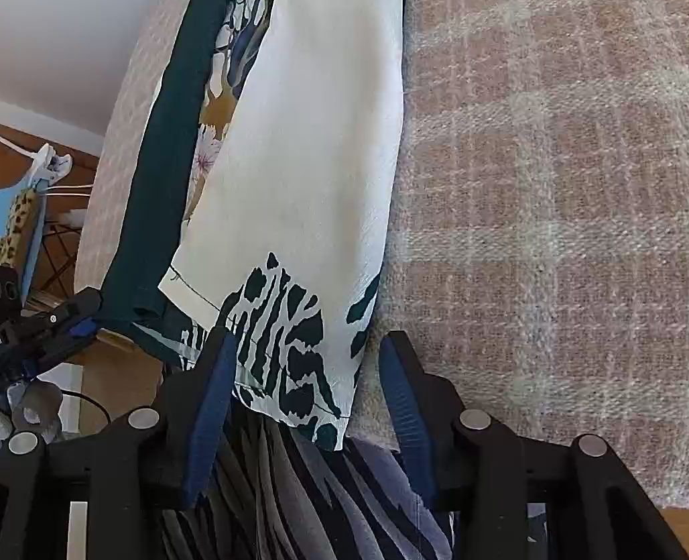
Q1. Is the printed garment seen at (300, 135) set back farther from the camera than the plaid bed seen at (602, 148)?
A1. Yes

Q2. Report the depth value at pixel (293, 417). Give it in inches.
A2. 5.5 in

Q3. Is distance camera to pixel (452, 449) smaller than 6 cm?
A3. No

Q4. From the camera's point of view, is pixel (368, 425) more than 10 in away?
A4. No

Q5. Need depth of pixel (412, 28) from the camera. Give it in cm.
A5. 14.0 cm

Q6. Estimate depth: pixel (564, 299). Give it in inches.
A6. 3.8 in

